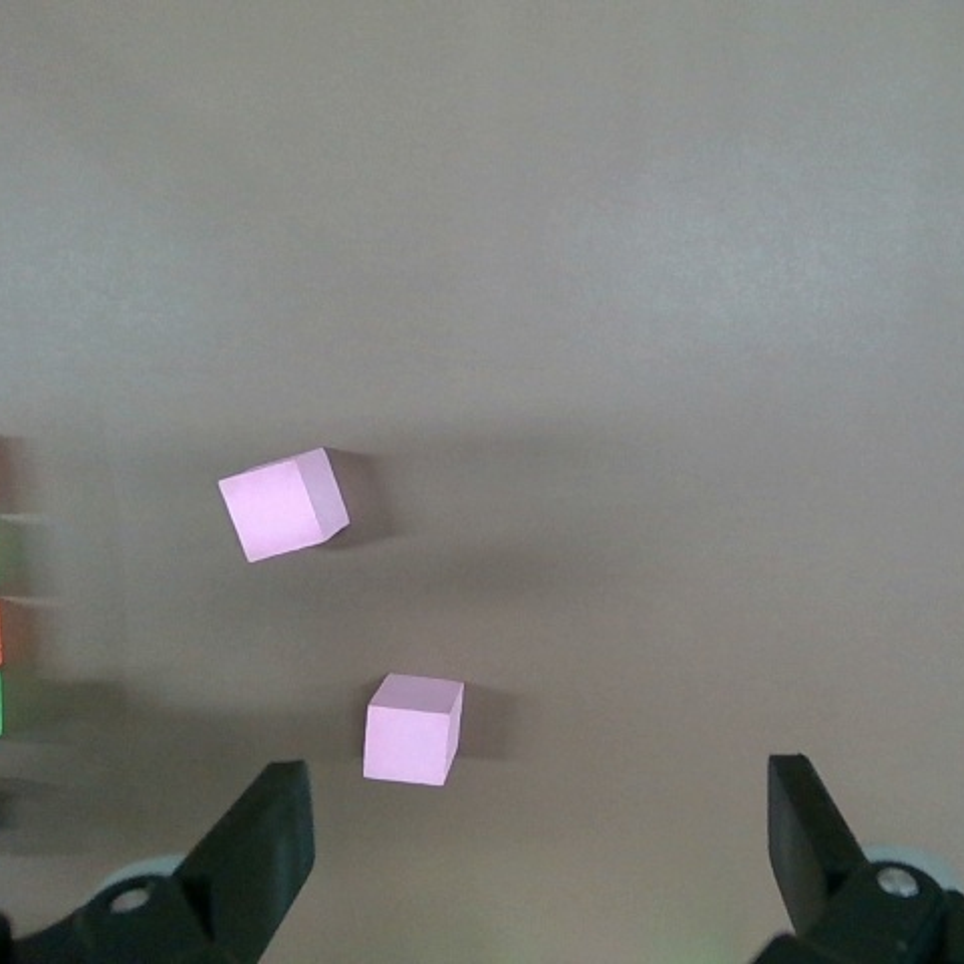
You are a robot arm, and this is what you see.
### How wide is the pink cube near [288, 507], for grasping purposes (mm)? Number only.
78

